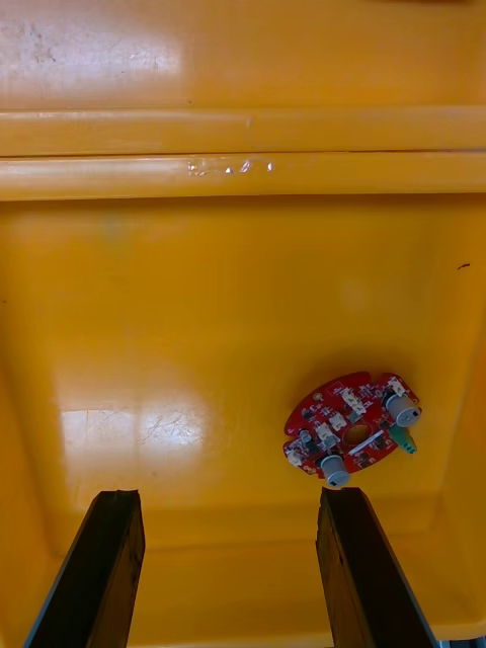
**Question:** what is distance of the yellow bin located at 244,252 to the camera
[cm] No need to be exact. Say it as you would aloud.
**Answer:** twenty-two centimetres

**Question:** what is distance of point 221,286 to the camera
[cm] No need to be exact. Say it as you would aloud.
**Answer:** twenty-three centimetres

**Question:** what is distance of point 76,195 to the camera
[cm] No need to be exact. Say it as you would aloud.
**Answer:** fifteen centimetres

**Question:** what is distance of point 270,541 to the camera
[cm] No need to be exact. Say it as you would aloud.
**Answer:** thirty-one centimetres

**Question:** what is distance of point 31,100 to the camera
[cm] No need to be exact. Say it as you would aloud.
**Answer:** nineteen centimetres

